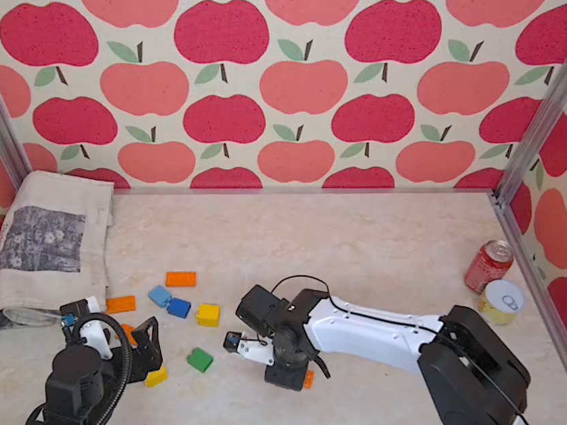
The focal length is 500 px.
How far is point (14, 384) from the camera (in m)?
0.920
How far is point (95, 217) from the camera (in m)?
1.144
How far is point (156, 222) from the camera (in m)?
1.189
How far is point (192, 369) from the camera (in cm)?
94.3
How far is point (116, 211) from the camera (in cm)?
120.5
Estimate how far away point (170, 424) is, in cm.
87.7
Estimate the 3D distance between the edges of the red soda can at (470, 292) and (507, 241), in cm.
12.7
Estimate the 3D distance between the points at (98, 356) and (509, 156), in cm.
106.9
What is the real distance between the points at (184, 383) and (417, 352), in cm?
51.0
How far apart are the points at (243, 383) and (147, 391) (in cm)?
17.8
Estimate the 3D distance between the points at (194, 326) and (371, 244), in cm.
44.8
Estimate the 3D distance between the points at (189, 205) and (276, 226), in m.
0.223
